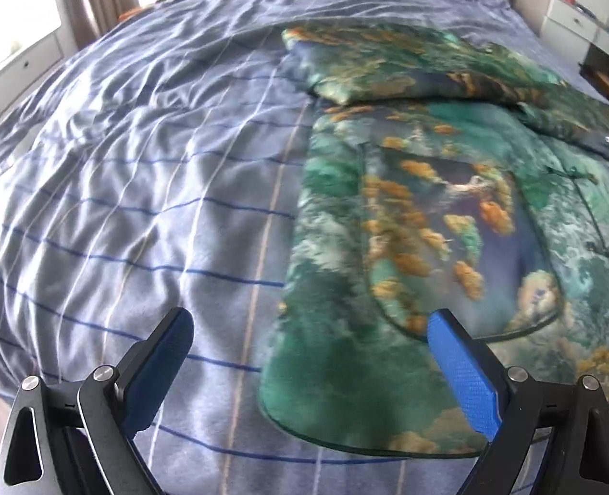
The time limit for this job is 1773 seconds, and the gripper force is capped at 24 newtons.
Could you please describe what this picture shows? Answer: A robot gripper with blue pads is held over a bed with a striped, wrinkled bluish-grey cover, on which lies a green, orange and dark patterned garment with a pocket.
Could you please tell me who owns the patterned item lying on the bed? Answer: I can't tell from the photo.
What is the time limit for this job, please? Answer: 1773 seconds.
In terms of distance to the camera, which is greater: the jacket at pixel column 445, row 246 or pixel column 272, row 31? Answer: Looks like pixel column 272, row 31.
